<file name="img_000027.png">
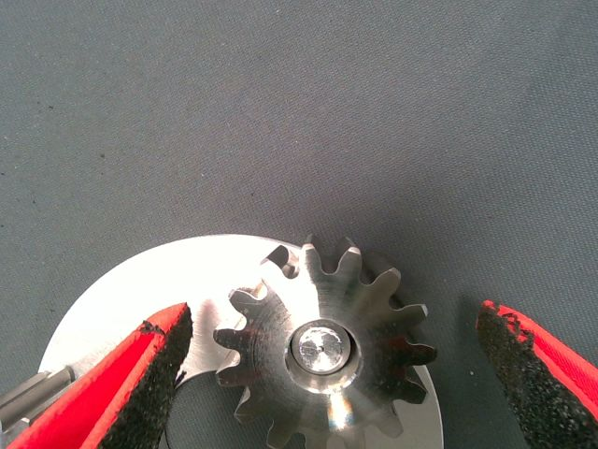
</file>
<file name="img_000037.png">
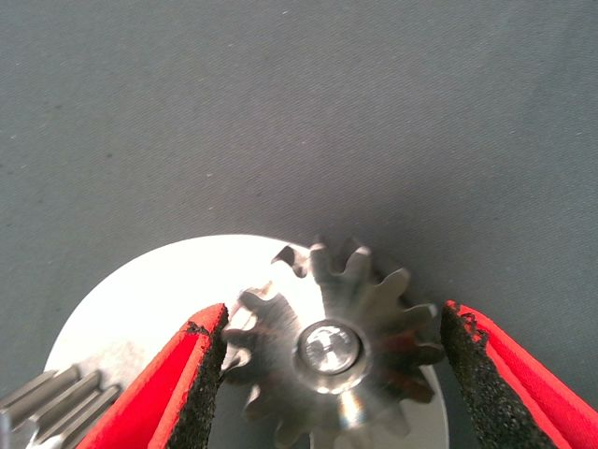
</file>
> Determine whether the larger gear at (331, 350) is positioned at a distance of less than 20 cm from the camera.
Yes
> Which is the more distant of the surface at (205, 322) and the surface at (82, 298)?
surface at (82, 298)
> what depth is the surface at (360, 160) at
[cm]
11.8
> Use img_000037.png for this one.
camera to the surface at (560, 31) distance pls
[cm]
11.3
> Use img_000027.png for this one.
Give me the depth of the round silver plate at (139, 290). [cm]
11.7
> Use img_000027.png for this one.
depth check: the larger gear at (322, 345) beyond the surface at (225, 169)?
No
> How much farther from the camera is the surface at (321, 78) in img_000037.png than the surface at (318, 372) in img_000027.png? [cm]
3.4
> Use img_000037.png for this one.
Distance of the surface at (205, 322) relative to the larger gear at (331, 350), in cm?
2.9
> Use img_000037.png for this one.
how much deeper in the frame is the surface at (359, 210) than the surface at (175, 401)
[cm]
5.5
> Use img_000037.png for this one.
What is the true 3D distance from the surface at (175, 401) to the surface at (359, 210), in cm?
7.7
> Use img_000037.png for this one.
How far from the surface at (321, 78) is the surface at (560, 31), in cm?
7.7
